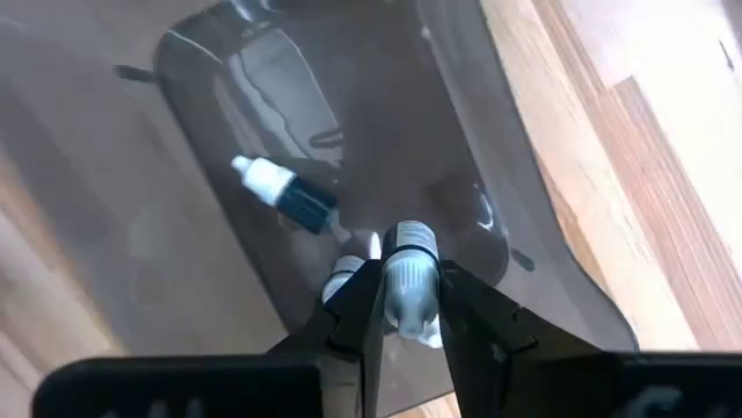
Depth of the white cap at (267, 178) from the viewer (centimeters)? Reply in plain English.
From the lens, the white cap at (267, 178) is about 16.1 cm away.
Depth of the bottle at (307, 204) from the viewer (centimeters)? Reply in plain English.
From the lens, the bottle at (307, 204) is about 16.2 cm away.
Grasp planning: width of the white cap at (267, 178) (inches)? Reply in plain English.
A grasp on the white cap at (267, 178) requires a jaw opening of about 0.6 in.
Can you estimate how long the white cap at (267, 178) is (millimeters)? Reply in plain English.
Tip to tip, the white cap at (267, 178) measures about 26 mm.
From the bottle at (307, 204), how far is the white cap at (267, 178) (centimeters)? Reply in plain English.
The 3D distance between the bottle at (307, 204) and the white cap at (267, 178) comes to 2.1 cm.
